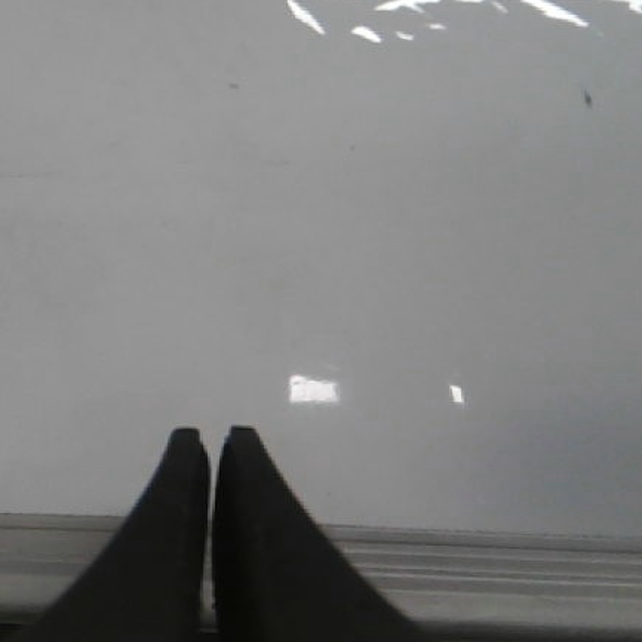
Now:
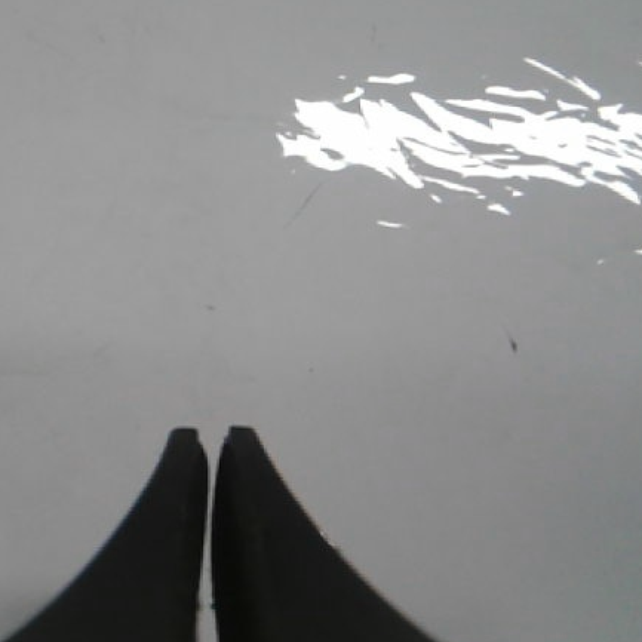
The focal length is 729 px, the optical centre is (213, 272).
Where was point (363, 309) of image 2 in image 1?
[410, 73]
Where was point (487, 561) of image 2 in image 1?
[555, 337]
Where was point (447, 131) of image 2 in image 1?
out of view
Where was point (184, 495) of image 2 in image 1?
on the gripper
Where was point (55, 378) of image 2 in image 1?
[67, 177]
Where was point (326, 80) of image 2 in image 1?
out of view
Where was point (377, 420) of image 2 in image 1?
[428, 197]
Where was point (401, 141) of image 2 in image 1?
out of view
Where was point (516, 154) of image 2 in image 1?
out of view
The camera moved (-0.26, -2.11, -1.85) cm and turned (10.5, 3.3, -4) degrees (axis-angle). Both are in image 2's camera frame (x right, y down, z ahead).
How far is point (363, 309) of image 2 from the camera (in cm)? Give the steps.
Match in image 1: (410, 73)
Lens distortion: small
Without the rotation = (410, 73) rotated by (-10.5, -3.3, 4) degrees = (369, 225)
Parallax in y = 225 - 309 = -84 px
Pixels from centre = 225 - 272 = -47 px
Depth = (focal length * move down - pixels from centre * move ahead) / parallax = (729 * (-2.11) - (-47) * (-1.85)) / (-84) = (-1538.19 - 86.95) / (-84) = -1625.14 / (-84) = 19.3 cm
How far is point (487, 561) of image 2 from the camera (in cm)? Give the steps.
Match in image 1: (555, 337)
Lens distortion: small
Without the rotation = (555, 337) rotated by (-10.5, -3.3, 4) degrees = (506, 495)
Parallax in y = 495 - 561 = -66 px
Pixels from centre = 495 - 272 = 223 px
Depth = (focal length * move down - pixels from centre * move ahead) / parallax = (729 * (-2.11) - 223 * (-1.85)) / (-66) = (-1538.19 - (-412.55)) / (-66) = -1125.64 / (-66) = 17.1 cm
